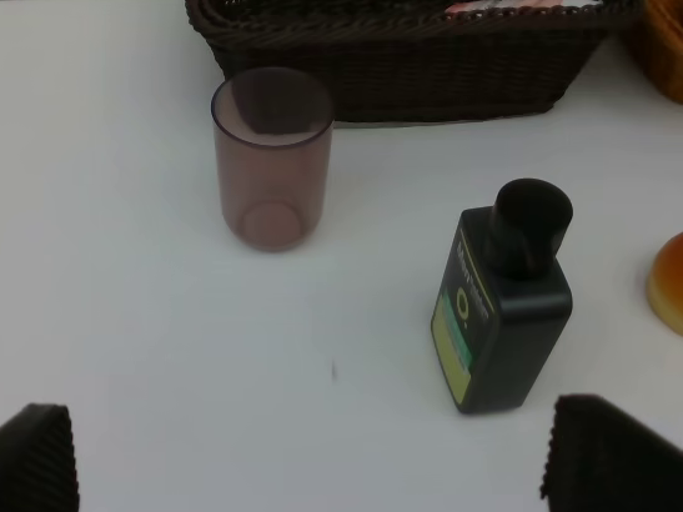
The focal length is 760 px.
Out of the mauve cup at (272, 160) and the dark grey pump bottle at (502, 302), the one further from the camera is the mauve cup.
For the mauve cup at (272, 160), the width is 6 cm.
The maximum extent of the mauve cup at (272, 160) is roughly 11 cm.
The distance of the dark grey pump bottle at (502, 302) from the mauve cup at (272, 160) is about 14 cm.
